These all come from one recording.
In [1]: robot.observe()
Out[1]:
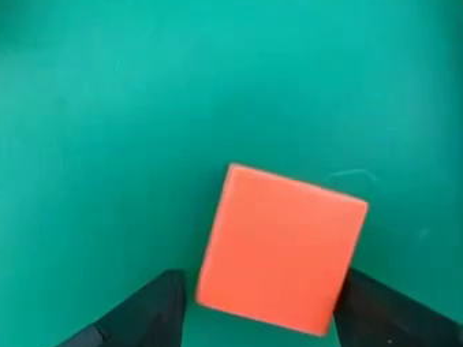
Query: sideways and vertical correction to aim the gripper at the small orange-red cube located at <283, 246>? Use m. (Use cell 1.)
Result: right: 0.004 metres, then up: 0.018 metres
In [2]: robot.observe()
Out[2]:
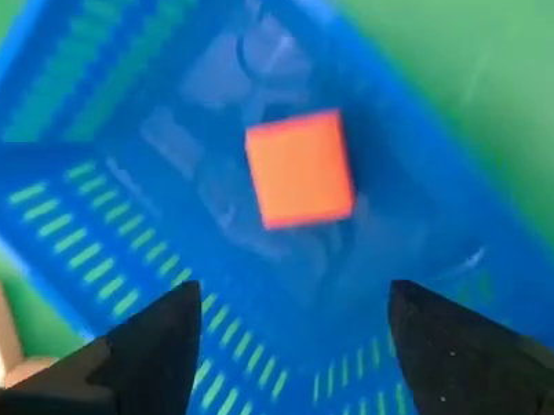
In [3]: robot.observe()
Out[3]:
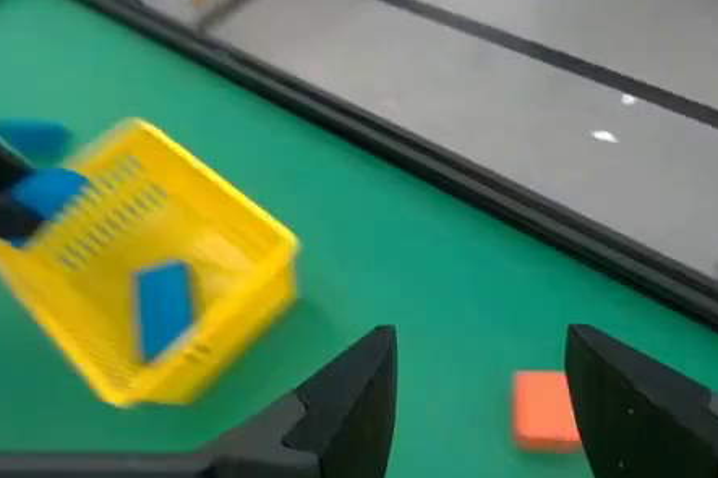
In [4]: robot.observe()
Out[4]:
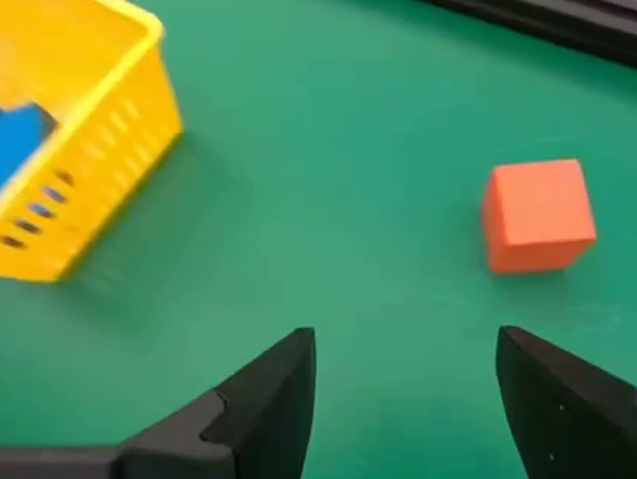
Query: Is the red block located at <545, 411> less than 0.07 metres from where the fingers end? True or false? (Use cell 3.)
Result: false
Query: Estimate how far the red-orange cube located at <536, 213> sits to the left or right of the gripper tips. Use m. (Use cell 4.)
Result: right: 0.050 metres
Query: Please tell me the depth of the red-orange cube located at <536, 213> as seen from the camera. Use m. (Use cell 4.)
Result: 0.165 metres
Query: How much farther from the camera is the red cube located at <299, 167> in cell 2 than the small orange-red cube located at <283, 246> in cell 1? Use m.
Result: 0.052 metres
